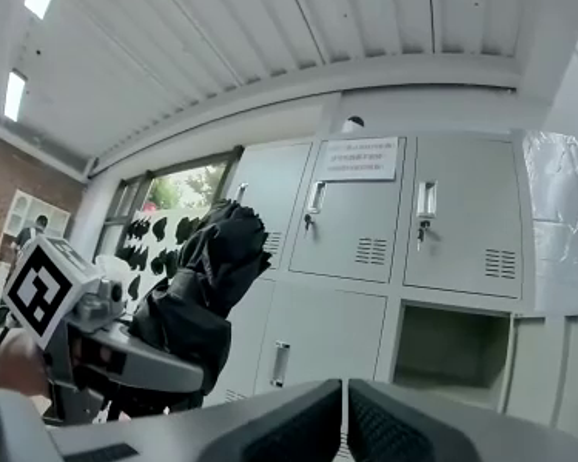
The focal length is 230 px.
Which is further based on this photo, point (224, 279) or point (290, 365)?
point (290, 365)

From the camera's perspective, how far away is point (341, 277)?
529mm

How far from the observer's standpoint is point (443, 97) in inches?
43.38

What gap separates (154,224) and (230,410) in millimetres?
2928

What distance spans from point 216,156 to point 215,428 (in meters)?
2.586

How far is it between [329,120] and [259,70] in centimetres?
81.1

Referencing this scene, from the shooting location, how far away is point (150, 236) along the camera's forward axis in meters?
2.545

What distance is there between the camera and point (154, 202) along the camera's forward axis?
281.6cm

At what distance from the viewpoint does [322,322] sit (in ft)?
1.655

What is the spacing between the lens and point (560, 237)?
1.124ft

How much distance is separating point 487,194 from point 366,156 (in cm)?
34.1

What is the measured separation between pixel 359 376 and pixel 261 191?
607mm

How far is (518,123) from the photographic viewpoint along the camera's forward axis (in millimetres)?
824

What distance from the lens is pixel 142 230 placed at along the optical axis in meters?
2.705

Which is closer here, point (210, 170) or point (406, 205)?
point (406, 205)

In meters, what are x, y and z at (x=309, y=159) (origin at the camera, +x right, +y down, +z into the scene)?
(0.058, -0.225, 0.724)

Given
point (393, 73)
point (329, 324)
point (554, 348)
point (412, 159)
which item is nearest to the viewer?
point (554, 348)

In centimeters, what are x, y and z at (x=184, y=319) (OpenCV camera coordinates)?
(-8.7, 6.9, 17.9)

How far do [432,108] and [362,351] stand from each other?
135.4 cm

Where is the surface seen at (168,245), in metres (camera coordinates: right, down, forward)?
(-1.192, 0.123, 2.272)

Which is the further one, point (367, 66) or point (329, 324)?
point (367, 66)

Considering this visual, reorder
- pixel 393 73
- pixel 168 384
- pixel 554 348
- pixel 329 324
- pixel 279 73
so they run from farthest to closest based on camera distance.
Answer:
1. pixel 279 73
2. pixel 393 73
3. pixel 329 324
4. pixel 554 348
5. pixel 168 384

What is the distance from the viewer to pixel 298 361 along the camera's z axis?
0.496m
